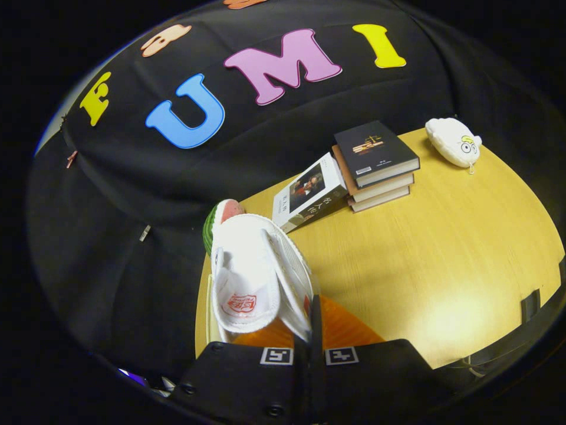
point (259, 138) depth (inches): 29.0
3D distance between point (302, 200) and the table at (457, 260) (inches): 16.7
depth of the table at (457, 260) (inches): 10.3
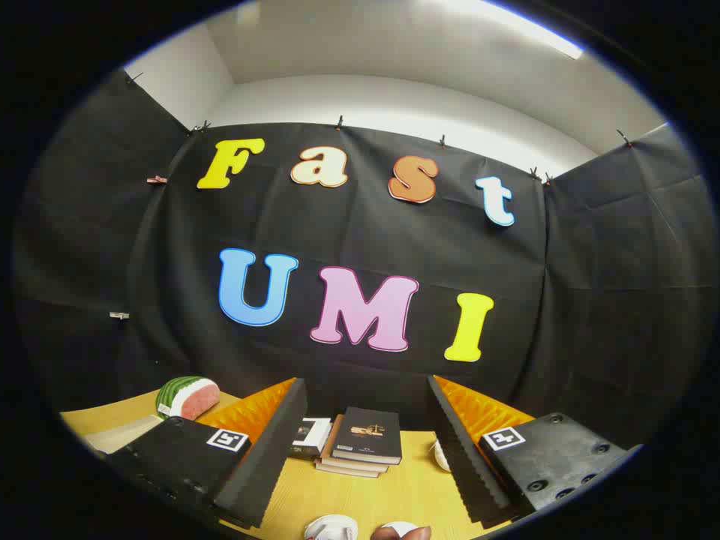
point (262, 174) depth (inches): 37.6
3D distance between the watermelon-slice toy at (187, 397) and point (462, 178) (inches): 55.1
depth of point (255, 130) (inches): 39.5
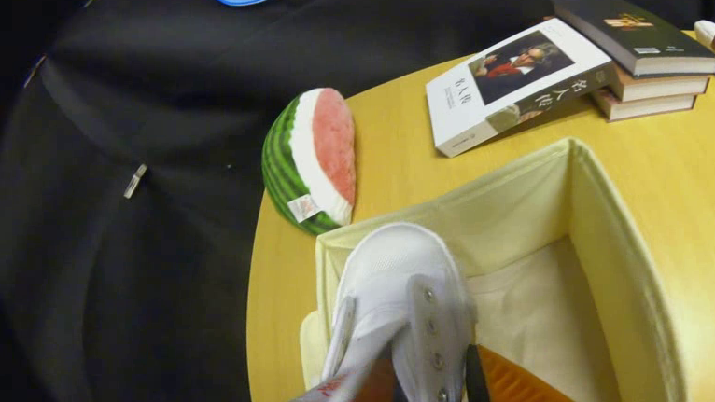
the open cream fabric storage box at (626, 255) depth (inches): 4.8
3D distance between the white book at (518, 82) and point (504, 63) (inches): 2.5
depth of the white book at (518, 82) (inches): 12.9
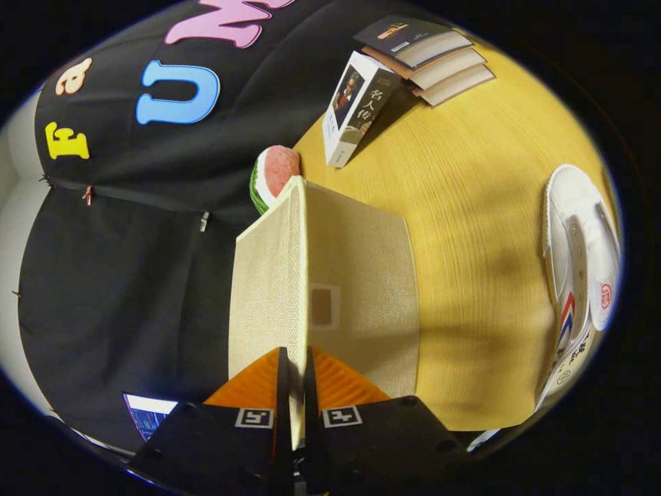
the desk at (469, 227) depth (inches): 9.1
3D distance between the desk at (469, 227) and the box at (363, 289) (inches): 6.2
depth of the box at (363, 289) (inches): 7.8
